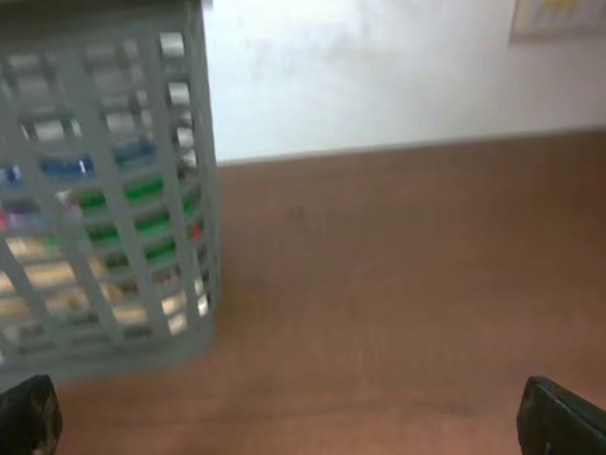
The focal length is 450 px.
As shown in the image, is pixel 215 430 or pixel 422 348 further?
pixel 422 348

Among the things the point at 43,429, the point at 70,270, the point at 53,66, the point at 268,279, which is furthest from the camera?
the point at 268,279

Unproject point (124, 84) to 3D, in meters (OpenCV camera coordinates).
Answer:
(-0.086, -0.069, 0.216)

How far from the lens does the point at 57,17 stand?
18.9cm

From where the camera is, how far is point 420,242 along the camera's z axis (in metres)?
0.469

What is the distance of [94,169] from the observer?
0.234 meters

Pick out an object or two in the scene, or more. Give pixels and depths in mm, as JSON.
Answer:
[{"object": "white wall", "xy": [408, 67], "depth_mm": 596}]

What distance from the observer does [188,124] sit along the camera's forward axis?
0.260m

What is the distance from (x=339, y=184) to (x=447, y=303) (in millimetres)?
230

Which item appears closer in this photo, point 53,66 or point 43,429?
point 43,429

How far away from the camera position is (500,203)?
519mm

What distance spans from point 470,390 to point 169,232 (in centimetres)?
23.6

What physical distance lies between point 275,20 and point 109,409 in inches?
17.99

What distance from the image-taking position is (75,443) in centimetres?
30.7

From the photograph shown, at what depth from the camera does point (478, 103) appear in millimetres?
636

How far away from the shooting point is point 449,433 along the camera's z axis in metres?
0.298

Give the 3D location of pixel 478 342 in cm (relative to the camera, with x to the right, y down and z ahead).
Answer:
(13.9, 9.1, 35.9)

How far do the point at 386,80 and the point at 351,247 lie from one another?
0.262 metres
